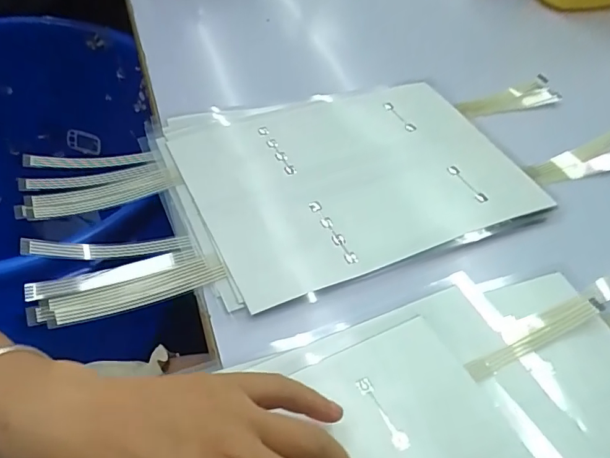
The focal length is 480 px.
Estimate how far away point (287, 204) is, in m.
0.34
